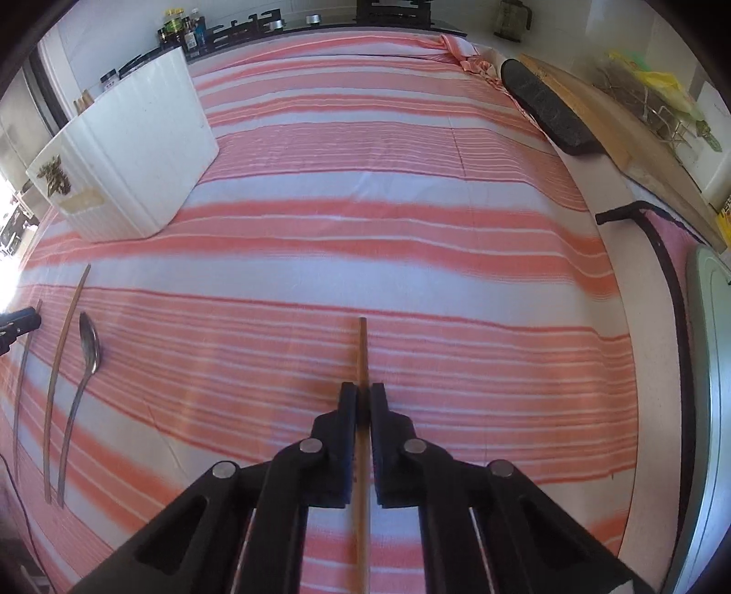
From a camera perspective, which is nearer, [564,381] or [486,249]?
[564,381]

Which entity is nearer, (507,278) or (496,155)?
(507,278)

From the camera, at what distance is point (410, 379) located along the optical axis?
124 millimetres

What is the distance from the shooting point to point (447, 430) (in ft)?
0.37

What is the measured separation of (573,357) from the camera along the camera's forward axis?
11.6cm

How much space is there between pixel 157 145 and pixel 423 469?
0.24 m

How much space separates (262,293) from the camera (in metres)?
0.14

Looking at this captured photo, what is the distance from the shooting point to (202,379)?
0.13 m

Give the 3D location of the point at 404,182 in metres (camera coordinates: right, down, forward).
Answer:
(0.029, -0.089, 0.172)

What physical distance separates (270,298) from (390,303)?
0.206 feet

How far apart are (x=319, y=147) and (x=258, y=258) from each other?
0.372 feet

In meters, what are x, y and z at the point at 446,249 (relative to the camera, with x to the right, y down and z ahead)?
(0.048, -0.037, 0.149)

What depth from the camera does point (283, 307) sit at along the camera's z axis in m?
0.14

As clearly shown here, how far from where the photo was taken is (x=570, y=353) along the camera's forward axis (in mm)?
117

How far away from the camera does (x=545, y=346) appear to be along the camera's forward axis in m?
0.12

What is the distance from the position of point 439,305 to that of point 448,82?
13.58 inches

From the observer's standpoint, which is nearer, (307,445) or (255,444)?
(307,445)
